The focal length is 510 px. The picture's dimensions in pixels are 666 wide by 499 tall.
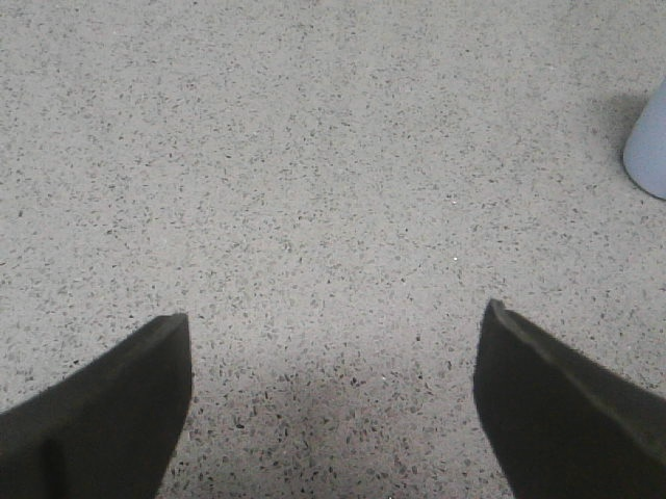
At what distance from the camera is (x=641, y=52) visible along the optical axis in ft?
1.324

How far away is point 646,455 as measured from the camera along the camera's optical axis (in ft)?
0.216

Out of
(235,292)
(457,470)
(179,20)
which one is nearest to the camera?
(457,470)

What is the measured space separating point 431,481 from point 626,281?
0.535 feet

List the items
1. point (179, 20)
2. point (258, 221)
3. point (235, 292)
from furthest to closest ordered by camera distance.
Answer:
point (179, 20), point (258, 221), point (235, 292)

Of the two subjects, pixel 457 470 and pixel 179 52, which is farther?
pixel 179 52

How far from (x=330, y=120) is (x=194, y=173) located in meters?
0.095

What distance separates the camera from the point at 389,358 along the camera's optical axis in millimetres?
258

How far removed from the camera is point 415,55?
1.229ft

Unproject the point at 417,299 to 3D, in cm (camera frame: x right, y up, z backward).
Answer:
(4.5, -4.0, -27.6)

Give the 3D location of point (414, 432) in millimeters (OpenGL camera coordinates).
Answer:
(38, -97, -242)

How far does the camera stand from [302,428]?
0.237m

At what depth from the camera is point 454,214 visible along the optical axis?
307mm

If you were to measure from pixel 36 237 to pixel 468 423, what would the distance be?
0.240 metres

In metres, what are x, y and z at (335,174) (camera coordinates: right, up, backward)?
(0.001, 0.032, -0.313)

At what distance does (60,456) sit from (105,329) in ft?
0.658

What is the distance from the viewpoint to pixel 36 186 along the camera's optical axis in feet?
0.940

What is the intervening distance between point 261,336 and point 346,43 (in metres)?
0.226

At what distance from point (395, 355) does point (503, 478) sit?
0.072 metres

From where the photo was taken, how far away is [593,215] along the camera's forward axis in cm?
31.8

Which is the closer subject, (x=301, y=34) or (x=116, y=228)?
(x=116, y=228)

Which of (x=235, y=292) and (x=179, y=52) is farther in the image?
(x=179, y=52)

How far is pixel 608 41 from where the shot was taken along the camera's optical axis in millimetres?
406
